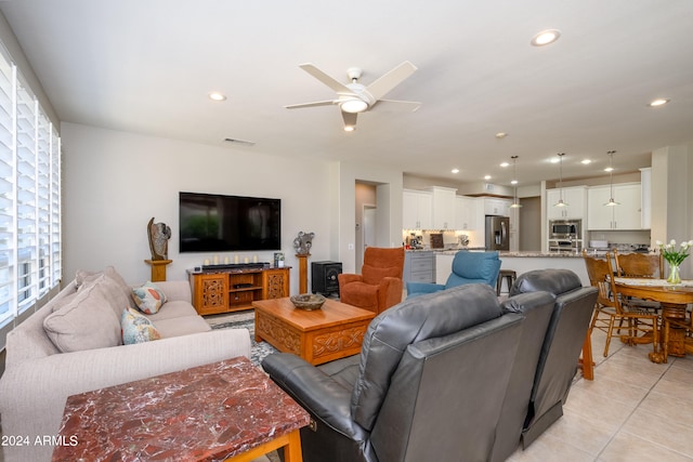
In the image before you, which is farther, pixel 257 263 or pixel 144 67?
pixel 257 263

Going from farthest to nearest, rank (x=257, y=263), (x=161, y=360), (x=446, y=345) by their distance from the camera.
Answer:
(x=257, y=263) → (x=161, y=360) → (x=446, y=345)

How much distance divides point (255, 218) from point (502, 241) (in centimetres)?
693

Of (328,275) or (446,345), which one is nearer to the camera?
(446,345)

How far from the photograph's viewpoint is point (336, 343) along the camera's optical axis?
2.92 meters

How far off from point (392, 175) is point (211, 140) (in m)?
3.67

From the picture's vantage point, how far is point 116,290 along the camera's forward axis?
233 centimetres

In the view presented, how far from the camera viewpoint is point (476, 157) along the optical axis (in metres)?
5.88

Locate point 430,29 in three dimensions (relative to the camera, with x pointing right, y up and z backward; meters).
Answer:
(0.57, 1.37, -2.19)

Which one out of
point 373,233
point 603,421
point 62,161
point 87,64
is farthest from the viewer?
point 373,233

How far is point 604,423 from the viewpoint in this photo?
2.08 metres

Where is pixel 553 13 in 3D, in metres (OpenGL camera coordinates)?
(1.30, 1.36, -2.02)

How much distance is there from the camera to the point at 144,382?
1.27 metres

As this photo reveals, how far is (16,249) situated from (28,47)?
5.11 feet

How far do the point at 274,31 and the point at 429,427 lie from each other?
246 cm

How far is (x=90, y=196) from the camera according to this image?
4262 mm

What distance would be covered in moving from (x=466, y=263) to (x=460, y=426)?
9.49 feet

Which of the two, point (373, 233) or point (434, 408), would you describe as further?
point (373, 233)

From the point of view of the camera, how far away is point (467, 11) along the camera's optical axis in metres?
2.01

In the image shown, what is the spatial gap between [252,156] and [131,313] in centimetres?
389

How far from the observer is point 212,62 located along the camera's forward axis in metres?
2.62

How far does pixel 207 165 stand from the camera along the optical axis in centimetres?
509

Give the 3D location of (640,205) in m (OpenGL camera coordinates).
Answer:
(6.03, 0.53, -6.62)
